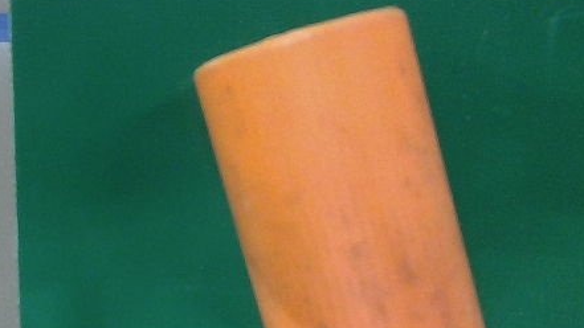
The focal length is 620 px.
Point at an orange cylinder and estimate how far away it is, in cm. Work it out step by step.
Position in the image: (318, 117)
Edge pixels: (246, 264), (453, 209)
Apparent size = √((453 − 246)² + (264 − 209)²) = 214 px
Real size ≈ 4.4 cm
Depth = focal length × real size ÷ apparent size = 620 × 4.4 ÷ 214 = 12.7 cm
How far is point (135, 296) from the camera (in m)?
0.153
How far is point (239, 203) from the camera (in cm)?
12.9
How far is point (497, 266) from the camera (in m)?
0.153
